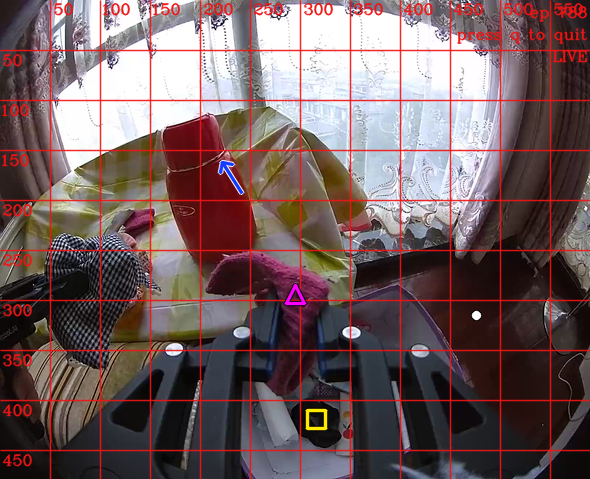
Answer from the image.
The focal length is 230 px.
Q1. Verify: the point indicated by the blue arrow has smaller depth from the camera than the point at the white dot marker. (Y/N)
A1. Y

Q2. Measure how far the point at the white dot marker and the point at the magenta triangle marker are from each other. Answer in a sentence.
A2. The vector from the point at the white dot marker to the point at the magenta triangle marker has a length of 1.247m.

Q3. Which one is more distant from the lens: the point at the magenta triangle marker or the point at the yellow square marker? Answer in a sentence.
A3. For the point at the magenta triangle marker versus the point at the yellow square marker, the deeper object is the point at the yellow square marker.

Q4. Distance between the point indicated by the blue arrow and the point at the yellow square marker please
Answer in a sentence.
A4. Measured point to point, the point indicated by the blue arrow and the point at the yellow square marker are 0.412m apart.

